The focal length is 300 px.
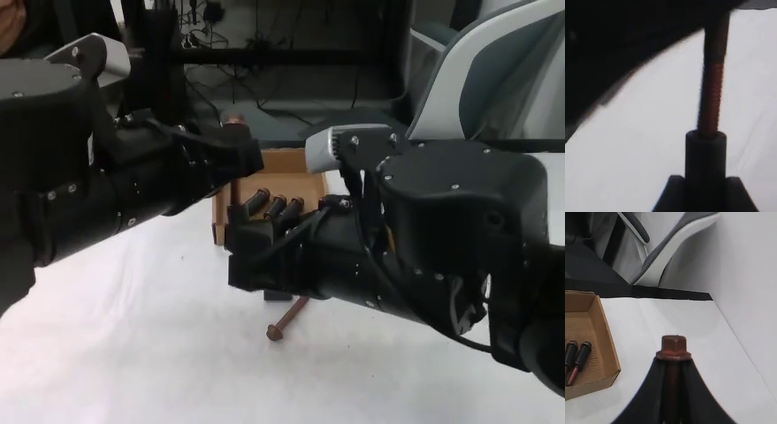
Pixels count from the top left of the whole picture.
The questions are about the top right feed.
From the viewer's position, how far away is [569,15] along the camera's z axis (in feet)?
0.277

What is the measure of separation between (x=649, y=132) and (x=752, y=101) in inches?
6.69

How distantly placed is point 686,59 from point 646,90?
93mm

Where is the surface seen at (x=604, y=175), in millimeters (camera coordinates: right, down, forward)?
(-99, 105, 480)

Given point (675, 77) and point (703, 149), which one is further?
point (675, 77)

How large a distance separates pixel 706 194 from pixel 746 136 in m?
0.293

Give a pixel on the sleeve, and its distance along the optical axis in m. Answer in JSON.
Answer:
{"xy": [706, 157], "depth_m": 0.111}

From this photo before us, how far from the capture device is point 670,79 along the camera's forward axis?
55.8cm

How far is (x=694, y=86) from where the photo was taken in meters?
0.510

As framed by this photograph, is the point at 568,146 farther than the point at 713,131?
Yes

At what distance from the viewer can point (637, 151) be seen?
1.567ft

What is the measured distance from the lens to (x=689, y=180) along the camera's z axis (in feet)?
0.370

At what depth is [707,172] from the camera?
0.112 meters

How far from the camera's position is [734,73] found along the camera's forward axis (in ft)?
1.580

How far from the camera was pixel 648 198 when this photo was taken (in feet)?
1.339

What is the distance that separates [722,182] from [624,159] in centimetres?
38.2

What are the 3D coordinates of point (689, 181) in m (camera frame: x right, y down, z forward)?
(0.007, 0.028, 0.113)
